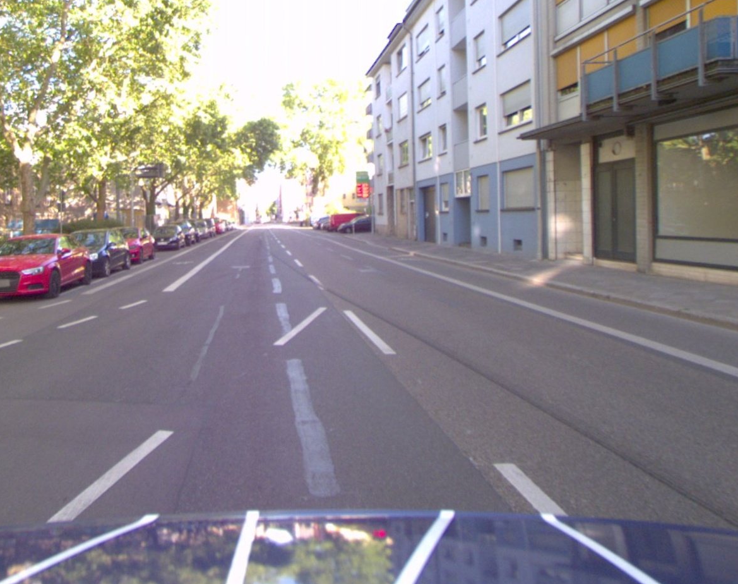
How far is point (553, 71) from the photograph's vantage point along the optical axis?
1766cm

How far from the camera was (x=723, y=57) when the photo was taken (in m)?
10.00

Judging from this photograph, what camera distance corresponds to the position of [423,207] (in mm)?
32956

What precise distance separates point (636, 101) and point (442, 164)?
16.5m

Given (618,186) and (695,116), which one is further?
(618,186)

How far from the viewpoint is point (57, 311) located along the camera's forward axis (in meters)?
10.4

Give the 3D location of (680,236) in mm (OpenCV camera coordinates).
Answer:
(6661, -1376, 14403)

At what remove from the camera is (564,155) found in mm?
17970

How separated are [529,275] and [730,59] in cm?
698

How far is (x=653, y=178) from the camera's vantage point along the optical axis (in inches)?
557

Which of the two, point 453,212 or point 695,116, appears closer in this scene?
point 695,116

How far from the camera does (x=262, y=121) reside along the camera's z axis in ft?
146

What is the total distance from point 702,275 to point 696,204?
7.18 ft

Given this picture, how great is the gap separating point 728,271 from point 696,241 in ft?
7.45

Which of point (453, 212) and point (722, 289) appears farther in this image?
point (453, 212)

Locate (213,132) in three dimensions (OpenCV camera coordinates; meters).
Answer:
(-8.94, -9.02, 30.67)

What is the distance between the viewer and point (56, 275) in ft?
38.3

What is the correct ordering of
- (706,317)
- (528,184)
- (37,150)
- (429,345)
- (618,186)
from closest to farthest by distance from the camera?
1. (429,345)
2. (706,317)
3. (618,186)
4. (528,184)
5. (37,150)

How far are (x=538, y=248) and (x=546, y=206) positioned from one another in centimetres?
137

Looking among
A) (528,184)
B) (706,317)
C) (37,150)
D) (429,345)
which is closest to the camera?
(429,345)

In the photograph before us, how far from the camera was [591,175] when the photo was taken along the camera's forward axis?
1627 cm

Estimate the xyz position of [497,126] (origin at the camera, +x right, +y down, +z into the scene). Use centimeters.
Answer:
(442, -616, 2182)

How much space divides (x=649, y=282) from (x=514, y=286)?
2.68 meters
